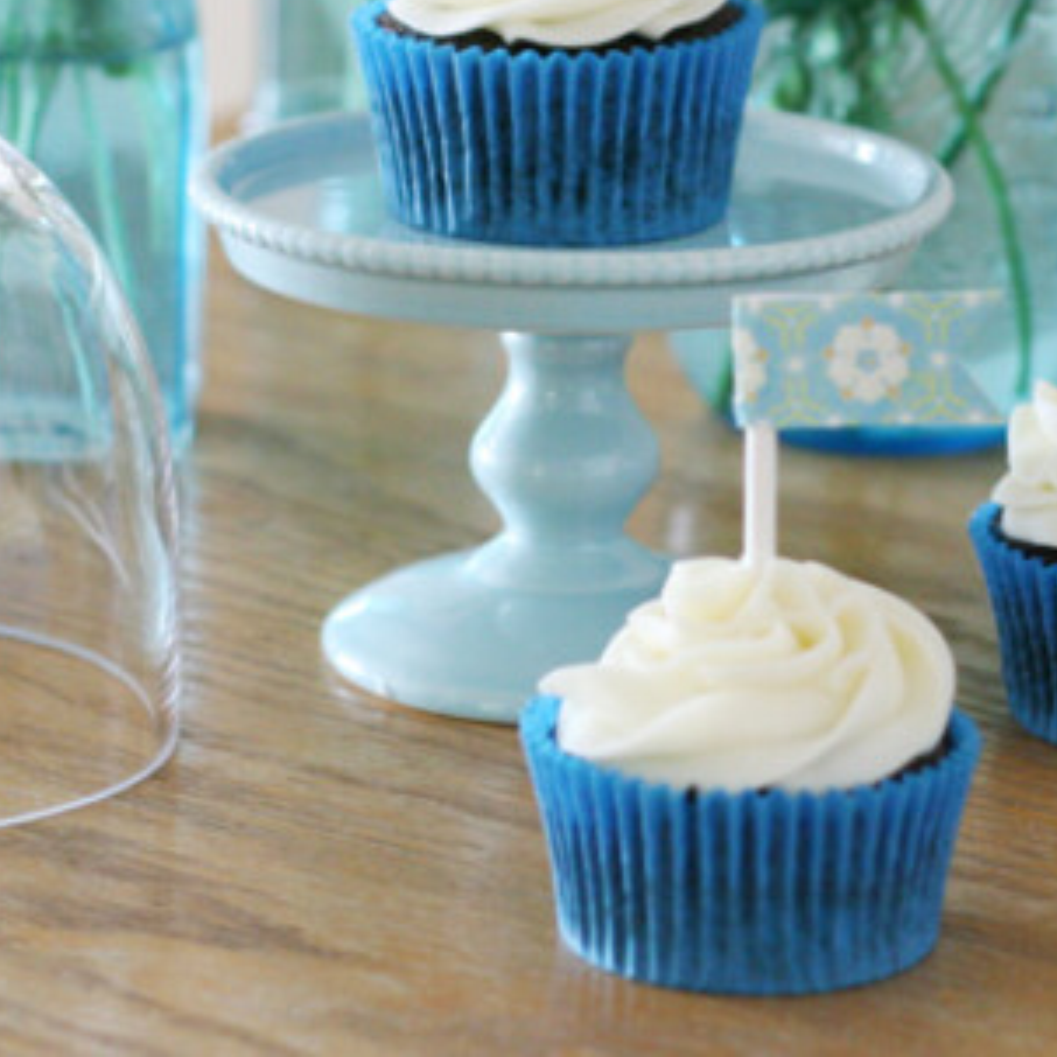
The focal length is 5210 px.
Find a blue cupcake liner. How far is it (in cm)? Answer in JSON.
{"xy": [747, 869], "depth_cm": 81.7}
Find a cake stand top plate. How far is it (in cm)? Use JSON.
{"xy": [687, 281], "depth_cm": 90.1}
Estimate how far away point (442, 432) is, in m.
1.104
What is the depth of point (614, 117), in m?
0.920
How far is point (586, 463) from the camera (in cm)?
96.3
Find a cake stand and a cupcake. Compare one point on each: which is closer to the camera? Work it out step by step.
Cake stand: at (554, 372), depth ≈ 96.7 cm
Cupcake: at (754, 782), depth ≈ 81.3 cm
Compare the depths: 81.3 < 96.7
Closer: cupcake
